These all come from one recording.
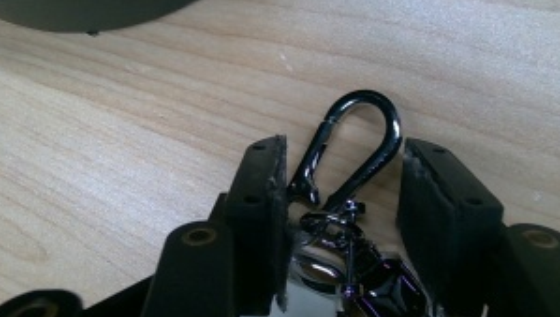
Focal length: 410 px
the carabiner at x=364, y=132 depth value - 111 millimetres
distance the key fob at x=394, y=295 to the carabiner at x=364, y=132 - 43 millimetres
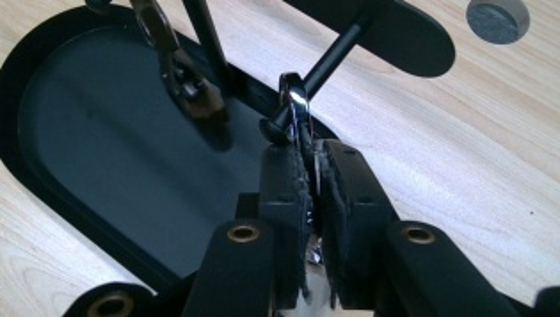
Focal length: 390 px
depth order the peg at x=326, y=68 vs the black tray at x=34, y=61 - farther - the black tray
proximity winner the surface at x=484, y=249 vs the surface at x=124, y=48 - the surface at x=484, y=249
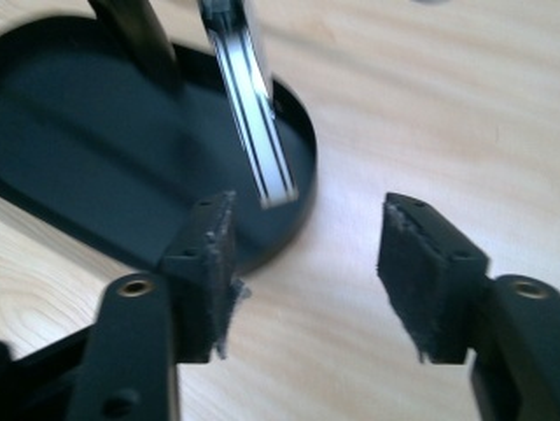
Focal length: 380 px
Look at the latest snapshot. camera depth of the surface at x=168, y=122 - 284 millimetres
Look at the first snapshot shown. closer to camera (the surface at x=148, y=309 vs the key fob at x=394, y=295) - the surface at x=148, y=309
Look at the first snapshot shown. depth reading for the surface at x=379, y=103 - 109 millimetres
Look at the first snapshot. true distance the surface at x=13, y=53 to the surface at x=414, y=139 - 121 millimetres
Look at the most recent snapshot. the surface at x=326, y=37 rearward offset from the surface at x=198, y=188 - 47 millimetres
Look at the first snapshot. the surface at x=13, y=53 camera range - 128 millimetres
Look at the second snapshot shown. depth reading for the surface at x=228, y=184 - 288 millimetres
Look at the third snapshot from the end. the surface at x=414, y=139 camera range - 106 millimetres
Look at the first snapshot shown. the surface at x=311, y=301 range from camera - 96 millimetres
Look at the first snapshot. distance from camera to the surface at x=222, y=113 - 118 millimetres
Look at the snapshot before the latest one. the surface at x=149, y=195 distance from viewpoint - 289 millimetres
